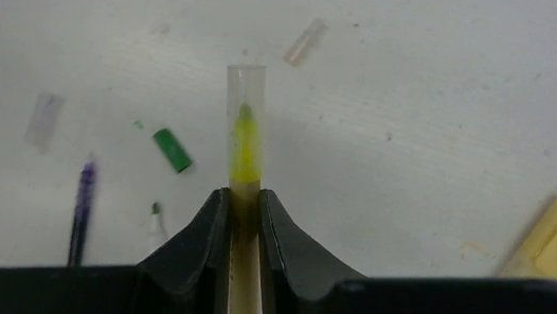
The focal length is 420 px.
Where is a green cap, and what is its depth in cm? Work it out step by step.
Pixel: (169, 145)
Edge pixels: (160, 130), (184, 168)
Apparent size = √((184 − 160)² + (168 − 130)²) = 45 px
Physical size ≈ 3.0 cm
Distance from the camera = focal length × physical size / apparent size = 420 × 3.0 / 45 = 28.0 cm
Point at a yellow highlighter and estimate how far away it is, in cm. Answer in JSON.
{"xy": [546, 254], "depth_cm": 23.0}
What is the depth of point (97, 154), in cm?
29.5
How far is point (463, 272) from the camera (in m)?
0.250
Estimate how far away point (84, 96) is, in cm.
29.9
